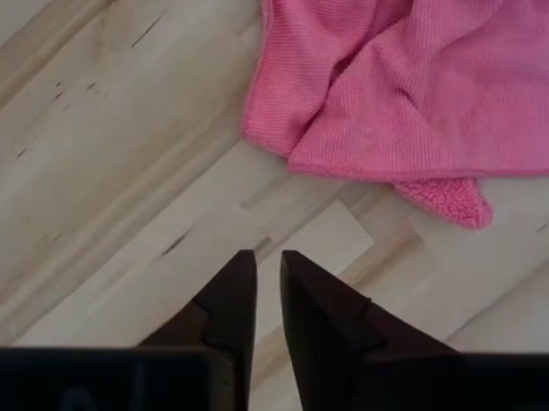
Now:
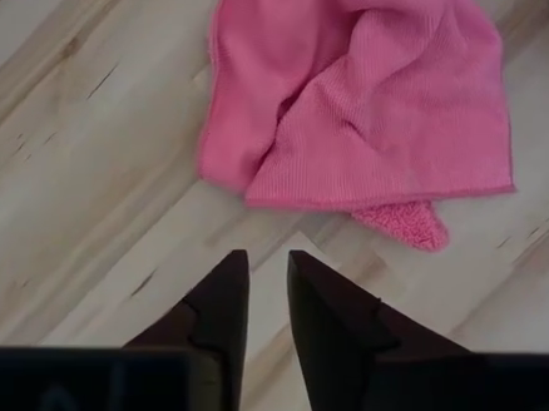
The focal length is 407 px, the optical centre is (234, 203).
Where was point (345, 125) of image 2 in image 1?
[398, 94]
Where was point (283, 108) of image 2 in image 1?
[337, 70]
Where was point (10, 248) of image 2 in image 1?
[45, 199]
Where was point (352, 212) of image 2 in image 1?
[397, 184]
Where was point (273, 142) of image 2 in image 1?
[323, 105]
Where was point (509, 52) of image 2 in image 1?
out of view
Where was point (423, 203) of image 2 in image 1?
[470, 180]
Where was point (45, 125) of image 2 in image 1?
[86, 74]
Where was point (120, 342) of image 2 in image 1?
[150, 300]
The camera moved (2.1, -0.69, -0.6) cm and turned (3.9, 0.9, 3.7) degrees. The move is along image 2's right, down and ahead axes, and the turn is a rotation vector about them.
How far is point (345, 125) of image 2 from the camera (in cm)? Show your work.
Same point in image 1: (398, 94)
Lens distortion: small
With the camera's turn undone = (398, 94) rotated by (-3.9, -0.9, -3.7) degrees = (382, 114)
Shift in x = 382 - 345 = 37 px
Pixels from centre = 382 - 234 = 148 px
Depth = (focal length × move right - pixels from centre × move ahead) / shift = (407 × 2.1 - 148 × (-0.6)) / 37 = (854.7 - (-88.8)) / 37 = 943.5 / 37 = 25.5 cm
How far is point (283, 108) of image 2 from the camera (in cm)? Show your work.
Same point in image 1: (337, 70)
Lens distortion: small
With the camera's turn undone = (337, 70) rotated by (-3.9, -0.9, -3.7) degrees = (321, 94)
Shift in x = 321 - 283 = 38 px
Pixels from centre = 321 - 234 = 87 px
Depth = (focal length × move right - pixels from centre × move ahead) / shift = (407 × 2.1 - 87 × (-0.6)) / 38 = (854.7 - (-52.2)) / 38 = 906.9 / 38 = 23.9 cm
